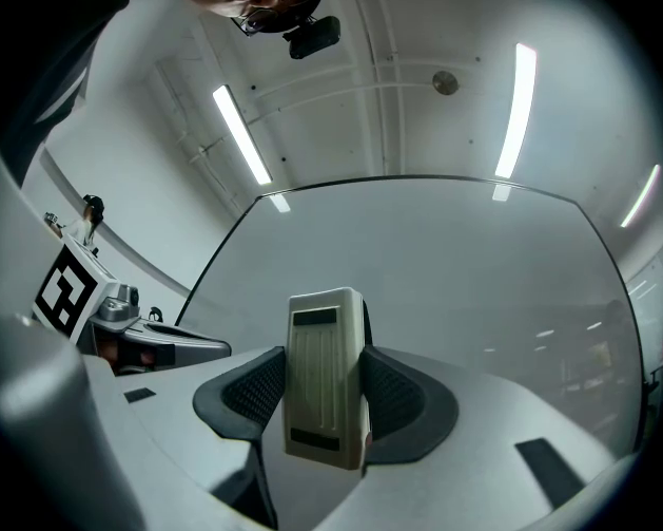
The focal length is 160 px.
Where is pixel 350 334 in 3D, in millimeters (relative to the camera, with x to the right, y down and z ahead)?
(11, 38, 84)

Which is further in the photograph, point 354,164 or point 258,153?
point 354,164

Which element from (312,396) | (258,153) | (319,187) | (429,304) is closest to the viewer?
(312,396)

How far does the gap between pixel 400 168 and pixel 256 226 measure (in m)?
2.149

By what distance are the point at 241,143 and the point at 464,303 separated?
7.258 feet

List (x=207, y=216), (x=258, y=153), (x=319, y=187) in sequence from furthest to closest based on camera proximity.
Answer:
(x=207, y=216) > (x=258, y=153) > (x=319, y=187)

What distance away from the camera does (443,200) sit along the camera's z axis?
0.322m

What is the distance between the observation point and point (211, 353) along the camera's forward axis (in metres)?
0.125

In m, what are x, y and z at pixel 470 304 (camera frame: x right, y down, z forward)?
(0.209, 0.058, 0.191)

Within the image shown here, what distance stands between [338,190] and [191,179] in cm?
314.6

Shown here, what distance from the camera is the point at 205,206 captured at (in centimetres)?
232.8

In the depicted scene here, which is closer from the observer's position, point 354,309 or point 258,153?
point 354,309

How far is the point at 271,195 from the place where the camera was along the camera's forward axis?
22.44 inches

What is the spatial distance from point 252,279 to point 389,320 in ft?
0.962

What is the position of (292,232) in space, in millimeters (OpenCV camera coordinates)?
(-99, -83, 392)

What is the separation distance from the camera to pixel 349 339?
0.271ft

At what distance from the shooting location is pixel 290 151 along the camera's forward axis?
1994 mm

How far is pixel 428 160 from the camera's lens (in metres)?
1.788

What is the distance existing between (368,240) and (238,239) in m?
0.393

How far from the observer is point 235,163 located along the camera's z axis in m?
2.092

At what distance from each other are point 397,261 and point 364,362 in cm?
21.8

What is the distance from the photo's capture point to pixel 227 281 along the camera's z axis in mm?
359

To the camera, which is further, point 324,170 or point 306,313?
point 324,170
